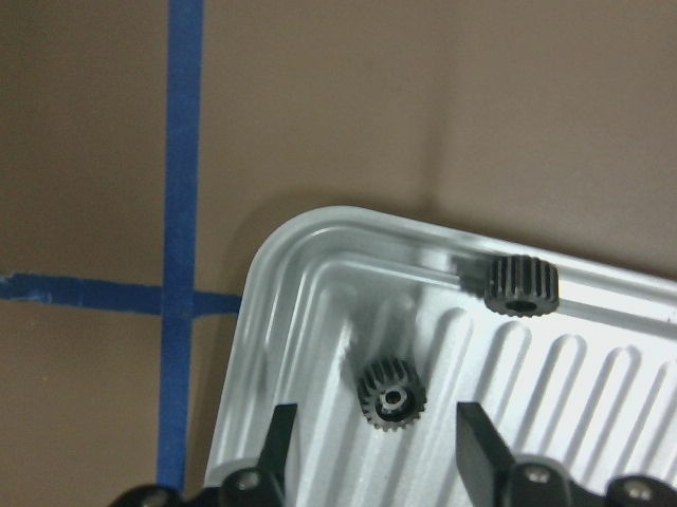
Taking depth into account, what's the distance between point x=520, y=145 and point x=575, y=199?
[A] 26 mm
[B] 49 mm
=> A
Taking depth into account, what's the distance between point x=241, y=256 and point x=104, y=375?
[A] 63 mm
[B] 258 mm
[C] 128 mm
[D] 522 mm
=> A
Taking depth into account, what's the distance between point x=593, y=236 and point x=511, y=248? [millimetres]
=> 30 mm
